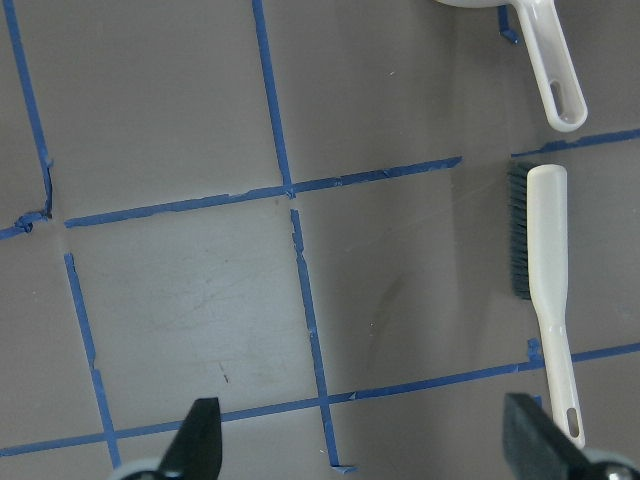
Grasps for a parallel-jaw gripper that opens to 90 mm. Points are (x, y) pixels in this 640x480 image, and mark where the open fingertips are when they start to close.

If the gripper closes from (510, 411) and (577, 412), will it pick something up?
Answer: No

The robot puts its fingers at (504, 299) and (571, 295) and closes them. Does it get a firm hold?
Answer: Yes

